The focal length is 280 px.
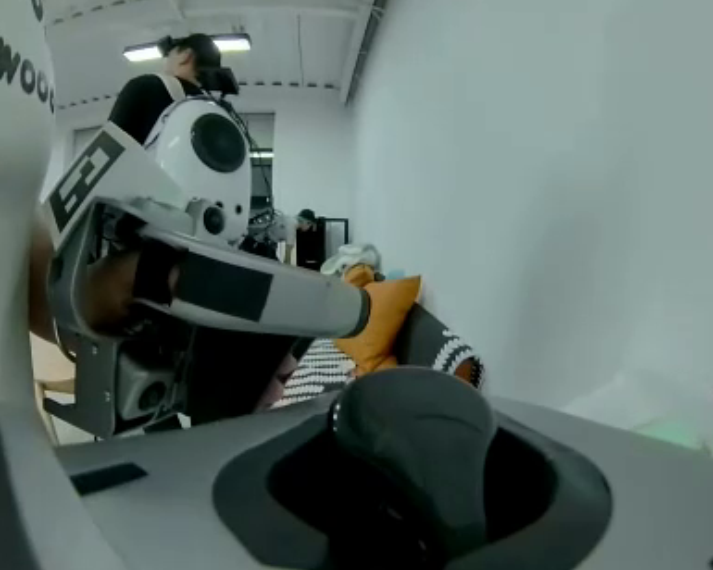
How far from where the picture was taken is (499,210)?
0.560m

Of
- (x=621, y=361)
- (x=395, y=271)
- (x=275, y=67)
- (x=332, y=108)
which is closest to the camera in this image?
(x=621, y=361)

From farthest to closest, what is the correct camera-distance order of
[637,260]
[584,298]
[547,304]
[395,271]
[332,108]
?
[332,108], [395,271], [547,304], [584,298], [637,260]

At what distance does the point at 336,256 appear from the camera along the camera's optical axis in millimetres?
2105

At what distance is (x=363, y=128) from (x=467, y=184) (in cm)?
208.3

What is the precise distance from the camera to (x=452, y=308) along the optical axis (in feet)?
2.735

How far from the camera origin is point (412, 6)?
1.020 meters

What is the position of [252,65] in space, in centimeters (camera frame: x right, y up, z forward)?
(-140.6, 261.5, 284.8)

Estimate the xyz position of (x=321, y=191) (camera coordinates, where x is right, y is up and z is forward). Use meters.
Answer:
(-0.512, 1.270, 3.756)

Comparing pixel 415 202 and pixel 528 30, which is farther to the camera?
pixel 415 202

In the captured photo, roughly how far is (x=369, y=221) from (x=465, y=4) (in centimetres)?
170.8

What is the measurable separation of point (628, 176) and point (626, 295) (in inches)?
6.46

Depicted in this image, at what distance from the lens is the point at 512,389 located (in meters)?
0.545

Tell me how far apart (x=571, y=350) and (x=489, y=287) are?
27.1cm

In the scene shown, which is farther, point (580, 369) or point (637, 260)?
point (580, 369)

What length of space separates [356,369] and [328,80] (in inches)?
149.61

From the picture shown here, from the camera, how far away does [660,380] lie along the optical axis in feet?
0.686

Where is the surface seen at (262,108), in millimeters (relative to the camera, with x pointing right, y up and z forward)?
(-1443, 2449, 3546)

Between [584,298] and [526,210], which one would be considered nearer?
[584,298]

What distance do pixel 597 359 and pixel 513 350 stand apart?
0.716ft

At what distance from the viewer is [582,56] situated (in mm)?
261

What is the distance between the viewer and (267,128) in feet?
12.295

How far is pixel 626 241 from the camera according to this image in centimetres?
25.8
